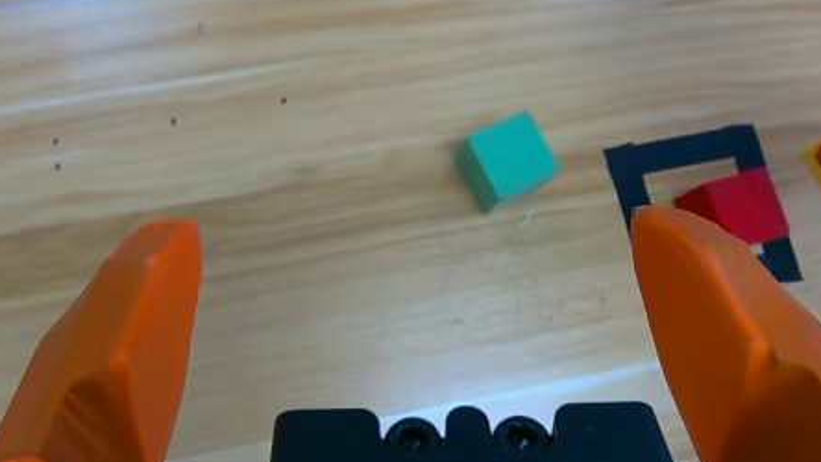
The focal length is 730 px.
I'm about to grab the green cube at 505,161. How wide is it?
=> ~1.9 inches.
